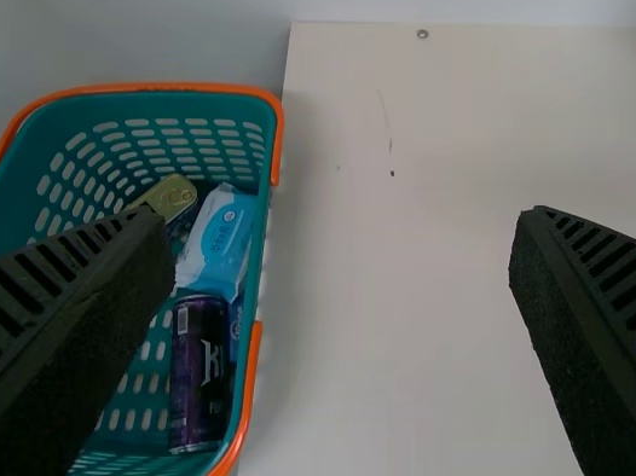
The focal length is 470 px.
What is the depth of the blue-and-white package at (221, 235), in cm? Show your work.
Physical size ≈ 12.9 cm
Endpoints: (202, 291), (238, 191)
Size in the image = sqrt((238 - 202)^2 + (291 - 191)^2) = 106 px
Depth = focal length * physical size / size in the image = 470 * 12.9 / 106 = 57.2 cm
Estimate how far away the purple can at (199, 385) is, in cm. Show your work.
Physical size ≈ 15.4 cm
Endpoints: (199, 295), (199, 450)
Size in the image = 450 - 295 = 155 px
Depth = focal length * physical size / size in the image = 470 * 15.4 / 155 = 46.7 cm
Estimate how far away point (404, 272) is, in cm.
45.5
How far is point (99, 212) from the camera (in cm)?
56.3
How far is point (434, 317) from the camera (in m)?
0.435
